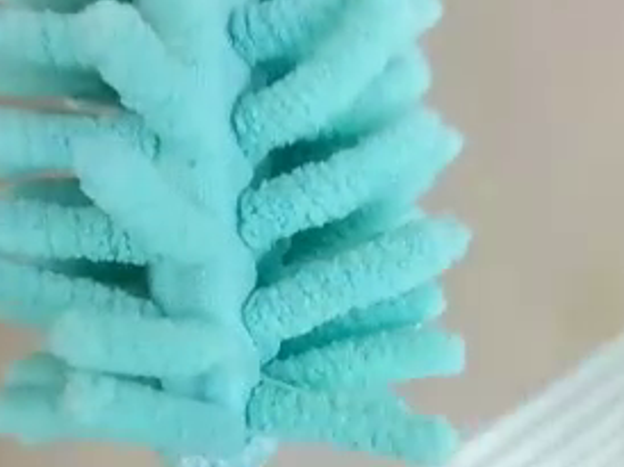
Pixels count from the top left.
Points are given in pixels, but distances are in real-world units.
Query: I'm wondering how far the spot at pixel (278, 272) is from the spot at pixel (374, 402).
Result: 2.3 cm
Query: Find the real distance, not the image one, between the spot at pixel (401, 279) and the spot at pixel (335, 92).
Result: 2.7 cm
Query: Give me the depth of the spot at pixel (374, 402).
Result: 11.7 cm
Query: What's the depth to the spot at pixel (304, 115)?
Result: 11.0 cm
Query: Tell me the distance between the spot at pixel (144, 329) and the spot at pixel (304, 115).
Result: 3.6 cm
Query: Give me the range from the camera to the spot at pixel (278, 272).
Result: 11.5 cm
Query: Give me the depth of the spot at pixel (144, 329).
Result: 10.8 cm
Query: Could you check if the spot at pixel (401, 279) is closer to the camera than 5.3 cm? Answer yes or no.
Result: no
